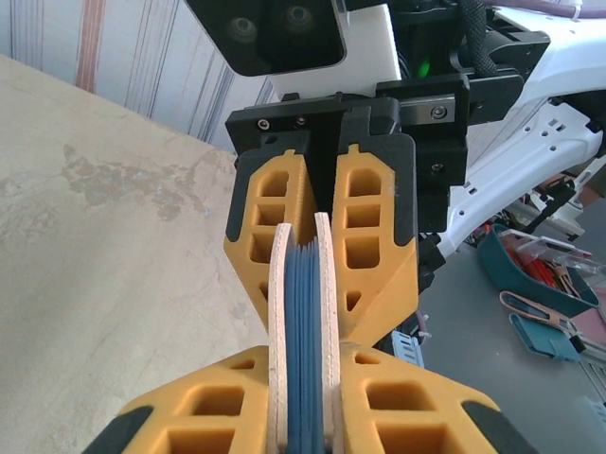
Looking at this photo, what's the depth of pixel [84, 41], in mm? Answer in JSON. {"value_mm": 611}
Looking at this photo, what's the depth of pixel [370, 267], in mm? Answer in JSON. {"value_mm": 118}
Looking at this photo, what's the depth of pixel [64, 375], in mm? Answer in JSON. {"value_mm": 292}
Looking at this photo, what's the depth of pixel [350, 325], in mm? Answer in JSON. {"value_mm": 103}
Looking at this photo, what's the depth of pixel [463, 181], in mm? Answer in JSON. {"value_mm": 152}
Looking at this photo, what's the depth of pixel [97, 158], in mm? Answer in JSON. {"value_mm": 490}
